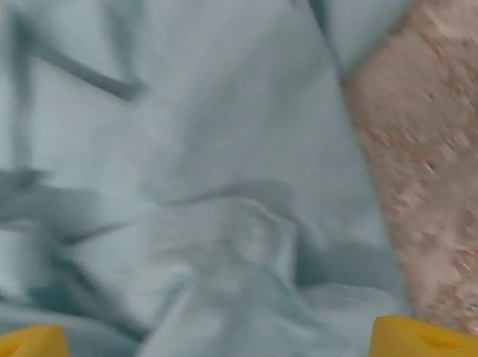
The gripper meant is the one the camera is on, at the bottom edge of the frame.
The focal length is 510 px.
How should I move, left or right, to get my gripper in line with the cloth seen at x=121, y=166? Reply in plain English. The side of the gripper that the cloth seen at x=121, y=166 is on is the left.
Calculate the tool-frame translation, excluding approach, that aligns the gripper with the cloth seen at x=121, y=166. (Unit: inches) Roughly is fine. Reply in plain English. Aligning the claw with the cloth seen at x=121, y=166 in the end effector's frame takes 2 in to the left and 1 in down.
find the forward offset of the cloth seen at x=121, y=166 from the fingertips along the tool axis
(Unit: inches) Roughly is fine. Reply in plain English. Along the gripper's pointing direction, the cloth seen at x=121, y=166 lies ahead of the fingertips by 5 in.
